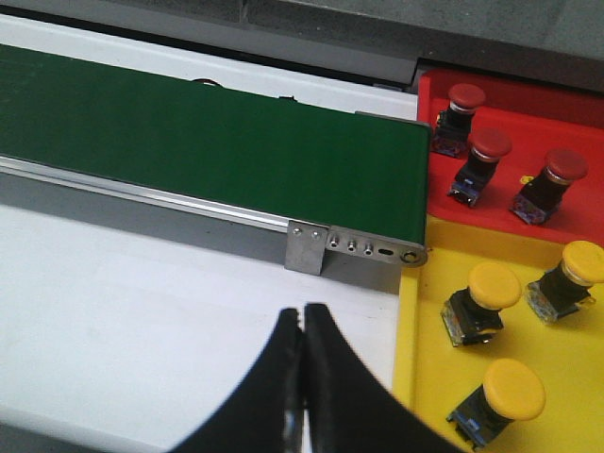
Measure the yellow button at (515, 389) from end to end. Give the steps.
Actual size ≈ 3.7 cm
Edge pixels: (483, 389), (544, 389)
Apparent size = 544 − 483 = 61 px
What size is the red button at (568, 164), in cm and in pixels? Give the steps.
Actual size ≈ 3.6 cm
Edge pixels: (545, 164), (587, 164)
Apparent size = 587 − 545 = 42 px
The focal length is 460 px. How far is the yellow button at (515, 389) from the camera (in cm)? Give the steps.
Distance from the camera = focal length × actual size / apparent size = 460 × 3.7 / 61 = 27.9 cm
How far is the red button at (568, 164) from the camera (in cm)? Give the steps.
Distance from the camera = focal length × actual size / apparent size = 460 × 3.6 / 42 = 39.4 cm
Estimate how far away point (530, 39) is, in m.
0.533
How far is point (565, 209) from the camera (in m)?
0.491
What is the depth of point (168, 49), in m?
0.638
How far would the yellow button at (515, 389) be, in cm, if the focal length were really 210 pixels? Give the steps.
Distance from the camera = focal length × actual size / apparent size = 210 × 3.7 / 61 = 12.7 cm
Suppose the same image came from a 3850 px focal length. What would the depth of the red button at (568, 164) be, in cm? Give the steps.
Distance from the camera = focal length × actual size / apparent size = 3850 × 3.6 / 42 = 330.0 cm
